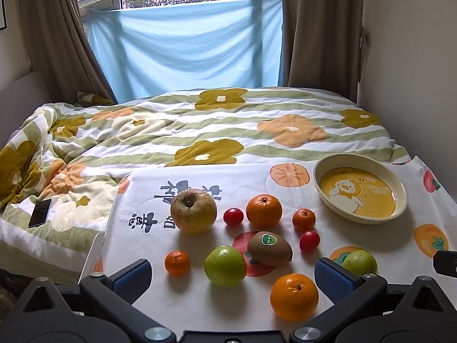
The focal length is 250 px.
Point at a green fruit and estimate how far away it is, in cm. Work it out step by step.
Pixel: (225, 266)
Edges: (210, 252), (240, 282)
Size in the image = √((240 − 210)² + (282 − 252)²) = 42 px
Real size ≈ 5.6 cm
Depth = focal length × real size / size in the image = 250 × 5.6 / 42 = 33.3 cm
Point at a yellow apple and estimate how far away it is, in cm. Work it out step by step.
Pixel: (194, 211)
Edges: (170, 211), (217, 211)
Size in the image = 217 − 170 = 47 px
Real size ≈ 7.2 cm
Depth = focal length × real size / size in the image = 250 × 7.2 / 47 = 38.3 cm
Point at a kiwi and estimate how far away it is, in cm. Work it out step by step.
Pixel: (270, 249)
Edges: (247, 243), (292, 254)
Size in the image = √((292 − 247)² + (254 − 243)²) = 46 px
Real size ≈ 6.7 cm
Depth = focal length × real size / size in the image = 250 × 6.7 / 46 = 36.4 cm
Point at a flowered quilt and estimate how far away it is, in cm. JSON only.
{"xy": [203, 127], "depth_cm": 107.0}
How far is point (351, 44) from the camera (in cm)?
124.7
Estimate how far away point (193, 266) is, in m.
0.367
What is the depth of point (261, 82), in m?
1.639
